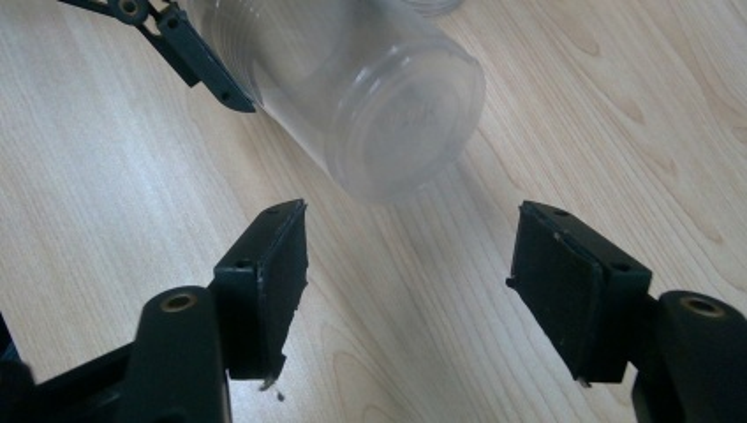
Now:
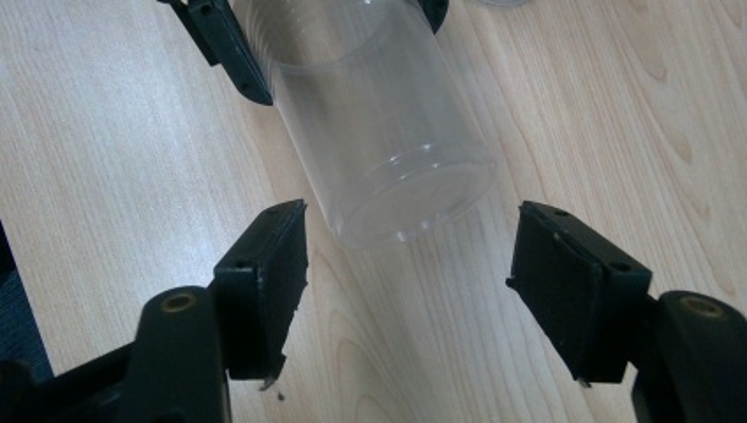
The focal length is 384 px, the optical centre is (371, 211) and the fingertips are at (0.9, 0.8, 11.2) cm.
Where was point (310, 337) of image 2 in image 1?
[304, 353]
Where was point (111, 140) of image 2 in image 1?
[89, 196]
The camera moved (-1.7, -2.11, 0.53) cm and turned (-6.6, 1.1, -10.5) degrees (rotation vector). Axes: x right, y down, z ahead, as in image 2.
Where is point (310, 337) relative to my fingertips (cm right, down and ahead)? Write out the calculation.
Match in image 1: (304, 353)
Lens distortion: small
Corrected for the turn = (304, 353) rotated by (6.6, -1.1, 10.5) degrees = (279, 291)
Shift in y = 291 - 337 = -46 px
Pixels from centre = 291 - 211 = 80 px
Depth = (focal length · move down - pixels from centre · move ahead) / shift = (384 · (-2.11) - 80 · 0.53) / (-46) = (-810.24 - 42.4) / (-46) = -852.64 / (-46) = 18.5 cm
Right of the camera = (x - centre x) · depth / focal length = (310 - 371) · 18.5 / 384 = -2.9 cm
Down from the camera = (y - centre y) · depth / focal length = (337 - 211) · 18.5 / 384 = 6.1 cm
From the fingertips = (right, down, depth) - fingertips = (-2.9, 6.1, 18.5) - (0.9, 0.8, 11.2) = (-3.8, 5.3, 7.3) cm
Is that point where the fingertips would close? no
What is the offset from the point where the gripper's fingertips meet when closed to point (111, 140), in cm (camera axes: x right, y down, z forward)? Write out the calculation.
Match in image 1: (89, 196)
Lens distortion: small
Corrected for the turn = (89, 196) rotated by (6.6, -1.1, 10.5) degrees = (84, 97)
Shift in y = 97 - 140 = -43 px
Pixels from centre = 97 - 211 = -114 px
Depth = (focal length · move down - pixels from centre · move ahead) / shift = (384 · (-2.11) - (-114) · 0.53) / (-43) = (-810.24 - (-60.42)) / (-43) = -749.82 / (-43) = 17.4 cm
Right of the camera = (x - centre x) · depth / focal length = (111 - 371) · 17.4 / 384 = -11.8 cm
Down from the camera = (y - centre y) · depth / focal length = (140 - 211) · 17.4 / 384 = -3.2 cm
From the fingertips = (right, down, depth) - fingertips = (-11.8, -3.2, 17.4) - (0.9, 0.8, 11.2) = (-12.7, -4.0, 6.2) cm
Is that point where the fingertips would close? no
